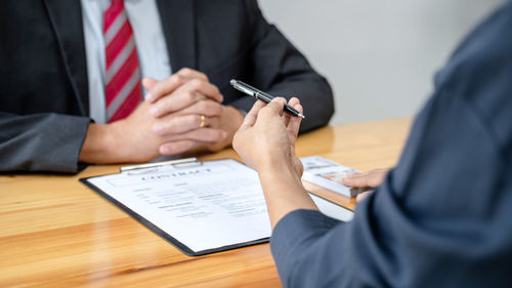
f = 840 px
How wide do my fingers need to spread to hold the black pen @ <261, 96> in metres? Somewhere near 0.009 m.
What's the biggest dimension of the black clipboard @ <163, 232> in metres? 0.286 m or so.
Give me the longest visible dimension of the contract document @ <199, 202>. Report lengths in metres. 0.315 m end to end.
